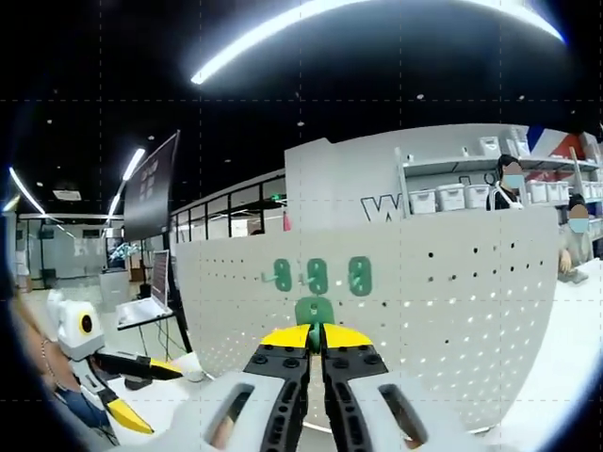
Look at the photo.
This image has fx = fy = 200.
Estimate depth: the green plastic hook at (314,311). ~12.5 cm.
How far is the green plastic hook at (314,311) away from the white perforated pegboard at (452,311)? ~15.7 cm.
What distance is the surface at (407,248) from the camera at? ~18.9 cm.
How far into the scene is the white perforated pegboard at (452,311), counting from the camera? ~16.3 cm.
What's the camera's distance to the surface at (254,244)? ~27.9 cm.
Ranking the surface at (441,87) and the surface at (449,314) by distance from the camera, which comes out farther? The surface at (441,87).
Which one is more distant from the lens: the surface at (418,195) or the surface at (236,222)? The surface at (236,222).
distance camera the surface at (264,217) ~396.7 cm.
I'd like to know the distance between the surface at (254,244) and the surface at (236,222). ~439.9 cm.
